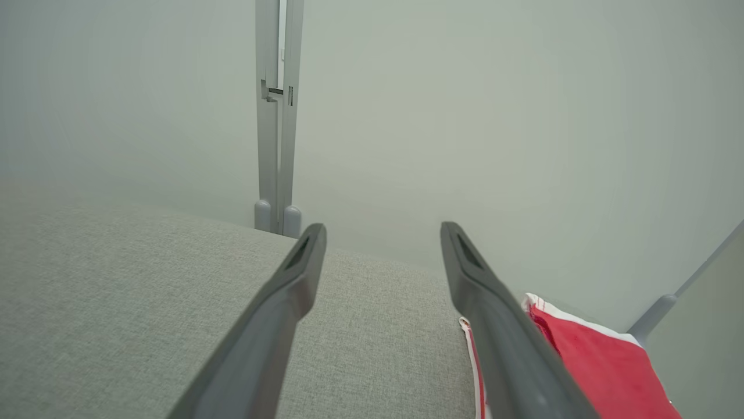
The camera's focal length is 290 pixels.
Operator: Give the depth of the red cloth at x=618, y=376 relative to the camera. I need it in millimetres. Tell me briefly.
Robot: It's about 203mm away.
